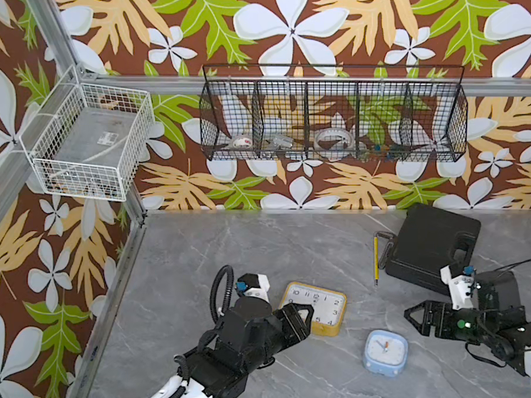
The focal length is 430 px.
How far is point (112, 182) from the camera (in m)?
0.793
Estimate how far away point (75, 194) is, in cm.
81.2
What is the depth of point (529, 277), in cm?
108.9
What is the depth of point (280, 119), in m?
1.004
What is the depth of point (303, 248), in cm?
115.1
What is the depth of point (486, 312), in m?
0.699
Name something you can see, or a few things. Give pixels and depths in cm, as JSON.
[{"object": "yellow pencil", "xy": [376, 245], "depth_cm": 115.0}, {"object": "black wire basket", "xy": [385, 114], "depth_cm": 98.2}]
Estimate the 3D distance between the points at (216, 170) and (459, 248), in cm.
67.6
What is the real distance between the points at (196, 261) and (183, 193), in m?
0.222
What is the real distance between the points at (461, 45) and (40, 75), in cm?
84.7
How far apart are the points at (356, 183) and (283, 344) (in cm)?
60.5
